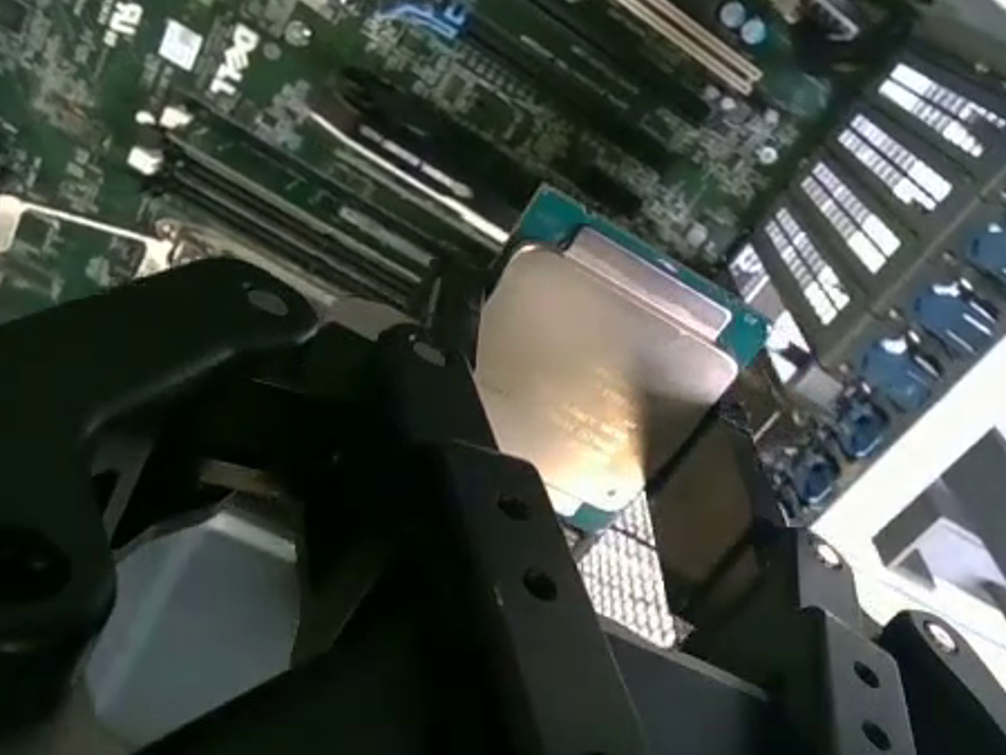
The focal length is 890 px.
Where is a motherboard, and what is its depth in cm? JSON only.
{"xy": [287, 70], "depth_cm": 31.5}
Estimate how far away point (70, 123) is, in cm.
32.5
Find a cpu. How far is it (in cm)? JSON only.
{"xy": [602, 369], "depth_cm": 14.5}
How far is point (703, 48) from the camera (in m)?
0.301
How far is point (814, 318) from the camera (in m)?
0.273
